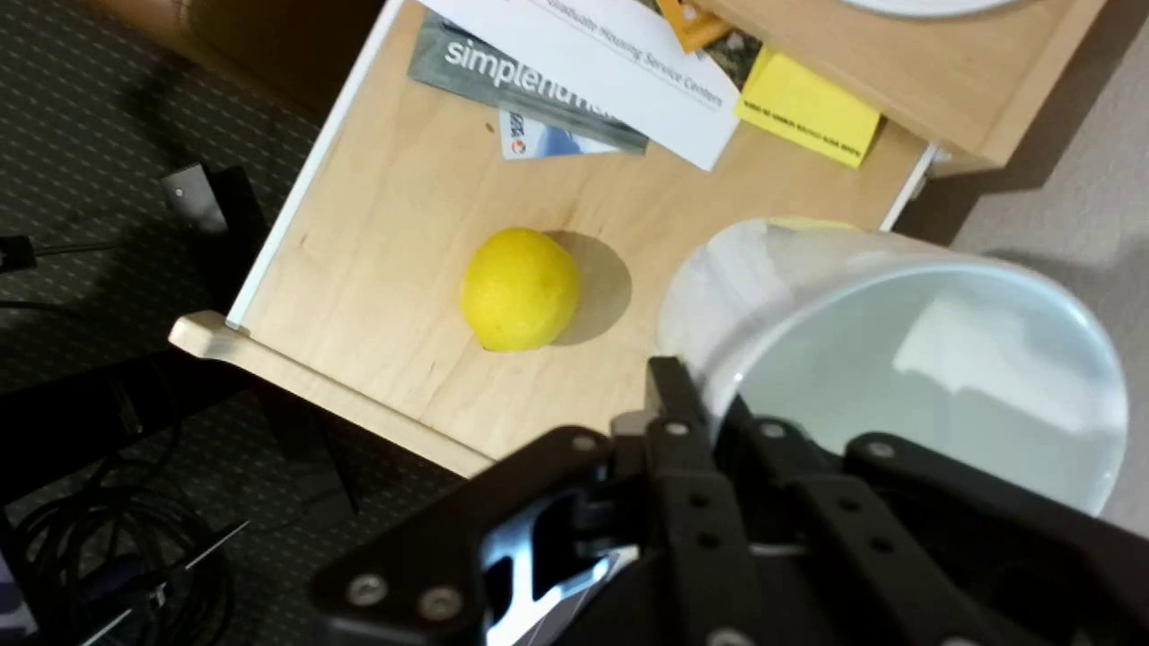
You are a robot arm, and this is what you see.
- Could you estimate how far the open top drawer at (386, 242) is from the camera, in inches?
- Relative to the camera, the open top drawer at (386, 242) sits at a depth of 16.4 in.
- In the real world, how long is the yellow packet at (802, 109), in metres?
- From one end to the other, the yellow packet at (802, 109) is roughly 0.089 m.
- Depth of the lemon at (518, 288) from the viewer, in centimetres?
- From the viewpoint of this photo, the lemon at (518, 288) is 36.6 cm away.
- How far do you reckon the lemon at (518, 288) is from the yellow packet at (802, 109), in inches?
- The actual distance between the lemon at (518, 288) and the yellow packet at (802, 109) is close to 8.4 in.
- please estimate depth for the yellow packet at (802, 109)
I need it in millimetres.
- The yellow packet at (802, 109) has a depth from the camera of 411 mm.
